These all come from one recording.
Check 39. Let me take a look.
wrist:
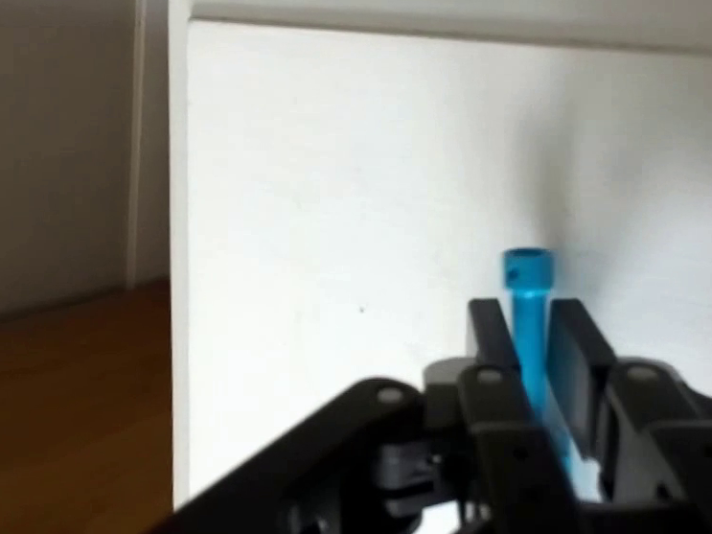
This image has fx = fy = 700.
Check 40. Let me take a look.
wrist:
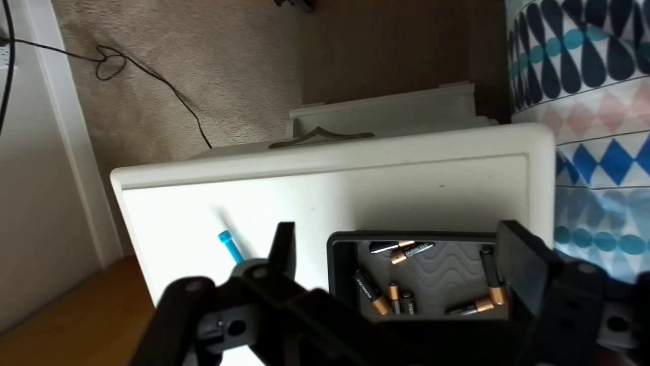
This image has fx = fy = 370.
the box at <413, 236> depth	30.3 cm
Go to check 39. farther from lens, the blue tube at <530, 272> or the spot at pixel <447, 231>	the spot at pixel <447, 231>
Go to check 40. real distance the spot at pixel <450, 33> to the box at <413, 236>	75.8 cm
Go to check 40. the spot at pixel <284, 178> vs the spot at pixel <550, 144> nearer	the spot at pixel <550, 144>
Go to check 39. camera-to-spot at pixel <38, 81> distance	106.1 cm
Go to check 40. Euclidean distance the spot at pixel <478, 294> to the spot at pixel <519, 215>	8.1 cm
